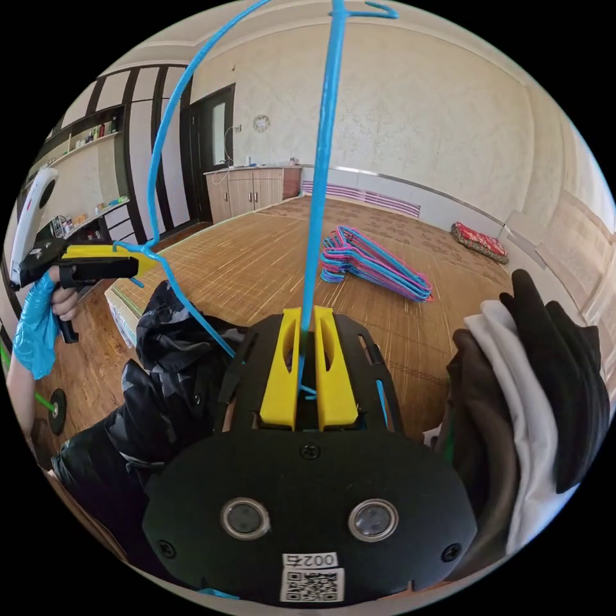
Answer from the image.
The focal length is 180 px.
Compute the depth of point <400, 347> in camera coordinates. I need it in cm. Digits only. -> 59.7
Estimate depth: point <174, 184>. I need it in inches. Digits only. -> 119.3
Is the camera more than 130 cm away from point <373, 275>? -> No.
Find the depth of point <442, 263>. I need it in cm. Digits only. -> 122.1
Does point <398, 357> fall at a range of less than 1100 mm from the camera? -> Yes.
